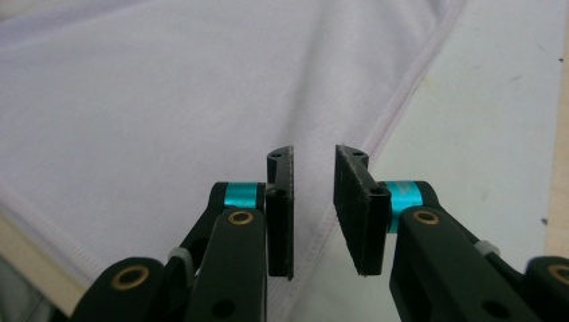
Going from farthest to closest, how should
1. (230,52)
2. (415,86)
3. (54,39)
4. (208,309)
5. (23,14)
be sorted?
(23,14) → (54,39) → (230,52) → (415,86) → (208,309)

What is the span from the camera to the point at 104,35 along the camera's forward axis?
262 millimetres

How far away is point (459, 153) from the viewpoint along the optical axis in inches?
6.00

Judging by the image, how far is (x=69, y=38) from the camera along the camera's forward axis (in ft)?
0.868

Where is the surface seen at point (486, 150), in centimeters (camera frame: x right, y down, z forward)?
(10.6, -0.5, 15.2)

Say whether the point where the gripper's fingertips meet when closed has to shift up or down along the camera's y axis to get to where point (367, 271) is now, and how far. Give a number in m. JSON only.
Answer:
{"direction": "down", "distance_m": 0.023}

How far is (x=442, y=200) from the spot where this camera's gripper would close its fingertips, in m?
0.072

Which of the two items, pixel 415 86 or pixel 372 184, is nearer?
pixel 372 184

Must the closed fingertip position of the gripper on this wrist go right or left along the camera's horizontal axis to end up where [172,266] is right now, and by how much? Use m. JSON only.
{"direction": "left", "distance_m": 0.032}

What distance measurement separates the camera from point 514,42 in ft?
0.661

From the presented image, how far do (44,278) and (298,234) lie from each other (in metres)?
0.122

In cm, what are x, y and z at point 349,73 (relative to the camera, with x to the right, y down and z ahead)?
(4.4, -5.9, 19.8)

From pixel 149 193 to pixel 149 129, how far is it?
49 millimetres

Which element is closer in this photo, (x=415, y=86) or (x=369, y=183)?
(x=369, y=183)

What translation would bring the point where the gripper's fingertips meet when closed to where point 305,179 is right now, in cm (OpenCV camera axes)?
(0.2, 0.3, 3.9)

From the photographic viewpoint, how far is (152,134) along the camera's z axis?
182 mm

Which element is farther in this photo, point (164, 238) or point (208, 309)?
point (164, 238)

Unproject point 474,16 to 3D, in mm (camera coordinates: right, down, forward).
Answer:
(147, -112, 224)

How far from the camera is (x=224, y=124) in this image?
18.1 cm

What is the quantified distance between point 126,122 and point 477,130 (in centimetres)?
21.2

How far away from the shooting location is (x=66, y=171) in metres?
0.171

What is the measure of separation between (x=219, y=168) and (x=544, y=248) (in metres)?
0.154

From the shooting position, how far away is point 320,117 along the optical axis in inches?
6.96

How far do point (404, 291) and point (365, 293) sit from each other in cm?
5.7

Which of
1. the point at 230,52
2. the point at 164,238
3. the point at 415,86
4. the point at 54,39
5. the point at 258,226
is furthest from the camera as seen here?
the point at 54,39

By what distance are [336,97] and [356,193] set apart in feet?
0.386

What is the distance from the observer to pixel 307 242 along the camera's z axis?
133 millimetres
